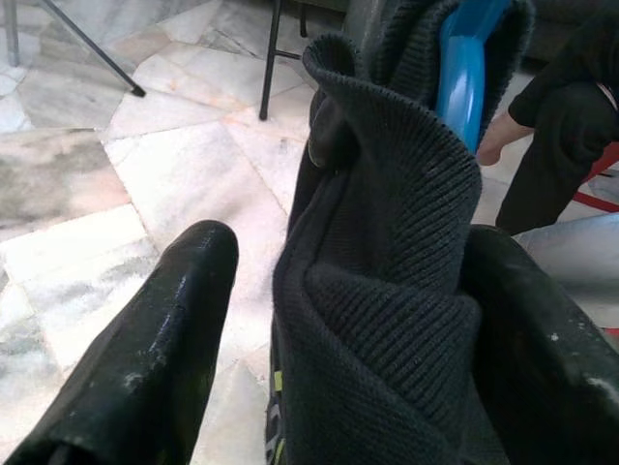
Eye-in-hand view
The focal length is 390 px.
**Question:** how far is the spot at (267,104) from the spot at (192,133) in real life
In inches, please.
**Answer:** 8.9

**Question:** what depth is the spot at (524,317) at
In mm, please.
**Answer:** 65

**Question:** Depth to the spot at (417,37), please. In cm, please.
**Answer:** 6.9

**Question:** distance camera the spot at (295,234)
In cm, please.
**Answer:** 10.1

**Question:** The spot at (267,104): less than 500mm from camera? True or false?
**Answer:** False.

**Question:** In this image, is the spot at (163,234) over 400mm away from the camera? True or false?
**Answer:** True.

